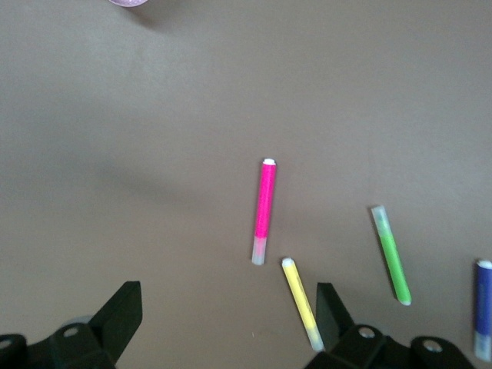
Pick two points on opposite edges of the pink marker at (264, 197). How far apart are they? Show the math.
Actual size ≈ 13.6 cm
Opposite edges: (258, 265), (269, 158)
Size in pixels = √((269 − 258)² + (265 − 158)²) = 108 px
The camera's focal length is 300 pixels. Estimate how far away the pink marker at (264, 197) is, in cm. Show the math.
Distance from the camera = focal length × actual size / size in pixels = 300 × 13.6 / 108 = 37.8 cm
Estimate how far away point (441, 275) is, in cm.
37.3
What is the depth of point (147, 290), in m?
0.400
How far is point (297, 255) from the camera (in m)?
0.381
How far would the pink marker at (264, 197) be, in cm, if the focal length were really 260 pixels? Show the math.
Distance from the camera = focal length × actual size / size in pixels = 260 × 13.6 / 108 = 32.7 cm
